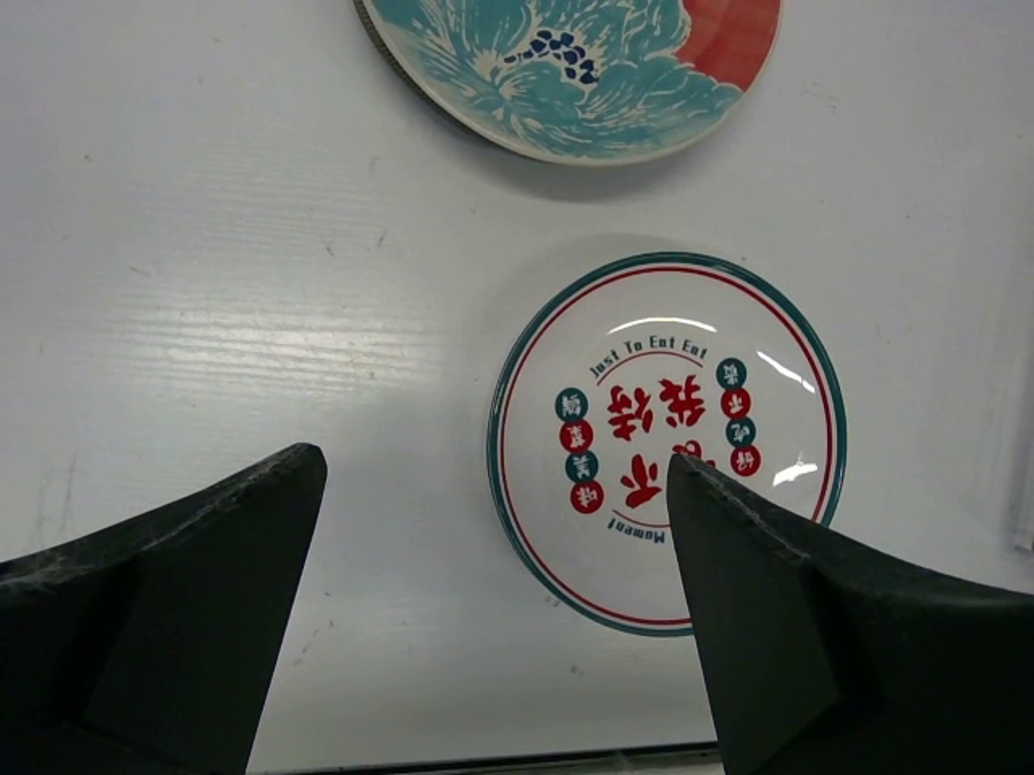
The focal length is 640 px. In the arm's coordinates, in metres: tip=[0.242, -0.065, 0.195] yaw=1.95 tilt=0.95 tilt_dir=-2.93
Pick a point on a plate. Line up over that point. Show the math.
Plate: at (669, 354)
Spot straight below the gripper: (426, 441)
Offset right in the image ≈ 0.131 m
Offset up in the image ≈ 0.049 m
Image right, in the arm's axes = (cos(yaw), sin(yaw)) = (cos(1.95), sin(1.95)) = (-0.370, 0.929)
Image up, in the arm's axes = (-sin(yaw), cos(yaw)) = (-0.929, -0.370)
Move = offset right × image right + offset up × image up = 0.131 × (-0.370, 0.929) + 0.049 × (-0.929, -0.370) = (-0.094, 0.104) m
Target = tip + move = (0.242, -0.065) + (-0.094, 0.104) = (0.148, 0.039) m
Length of the move = √((-0.094)² + 0.104²) = 0.140 m
Lined up before the move (within 0.02 m)? 0.140 ≥ 0.02, so no
